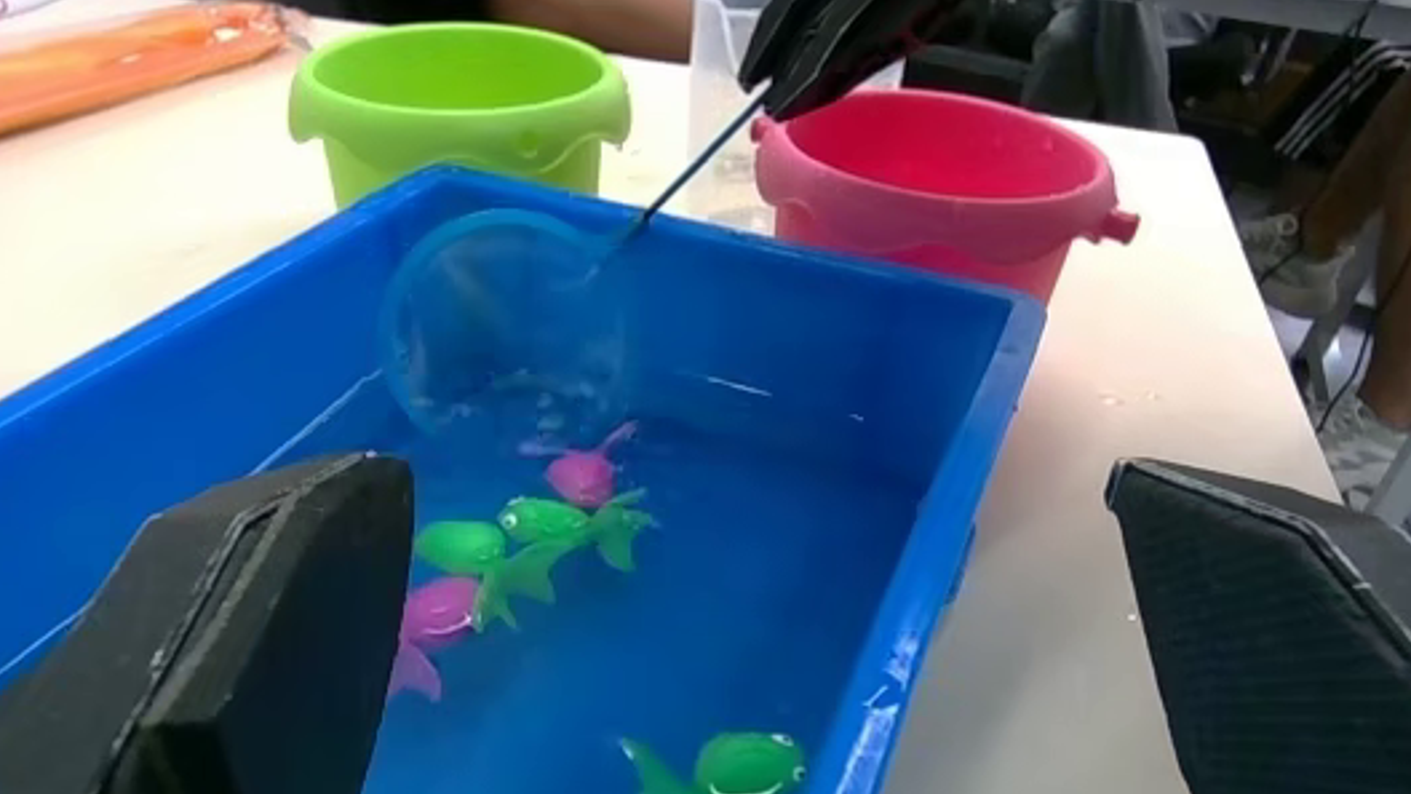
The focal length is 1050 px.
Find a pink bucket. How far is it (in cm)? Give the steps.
Location: (853, 183)
Edge pixels: (756, 138), (1135, 229)
Size in pixels = sqrt((1135 - 756)^2 + (229 - 138)^2) = 390 px
Physical size ≈ 11.6 cm
Depth = focal length * physical size / size in pixels = 1050 * 11.6 / 390 = 31.2 cm
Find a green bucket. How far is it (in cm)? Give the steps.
Location: (557, 118)
Edge pixels: (289, 121), (625, 100)
Size in pixels = sqrt((625 - 289)^2 + (121 - 100)^2) = 337 px
Physical size ≈ 10.9 cm
Depth = focal length * physical size / size in pixels = 1050 * 10.9 / 337 = 34.0 cm
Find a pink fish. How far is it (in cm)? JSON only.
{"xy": [581, 477], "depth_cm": 30.0}
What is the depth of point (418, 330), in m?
0.315
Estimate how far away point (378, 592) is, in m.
0.087
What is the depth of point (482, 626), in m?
0.256
